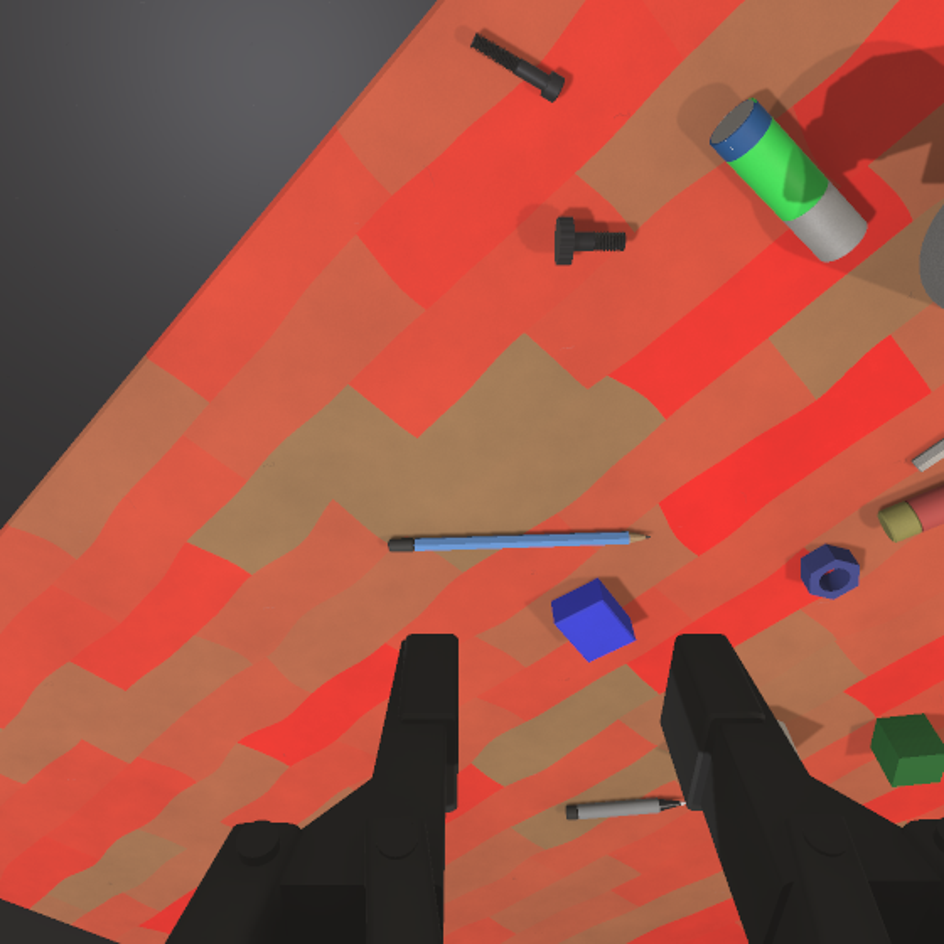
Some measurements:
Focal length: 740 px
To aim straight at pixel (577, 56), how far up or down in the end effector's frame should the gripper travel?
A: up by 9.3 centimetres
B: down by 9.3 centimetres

A

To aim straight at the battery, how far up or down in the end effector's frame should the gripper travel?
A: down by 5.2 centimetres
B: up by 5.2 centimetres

B

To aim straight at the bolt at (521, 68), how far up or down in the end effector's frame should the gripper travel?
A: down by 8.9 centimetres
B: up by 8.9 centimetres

B

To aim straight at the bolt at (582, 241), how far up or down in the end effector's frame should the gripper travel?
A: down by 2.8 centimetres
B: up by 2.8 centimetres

B

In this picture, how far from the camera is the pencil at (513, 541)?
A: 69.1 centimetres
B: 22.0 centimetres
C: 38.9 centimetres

C

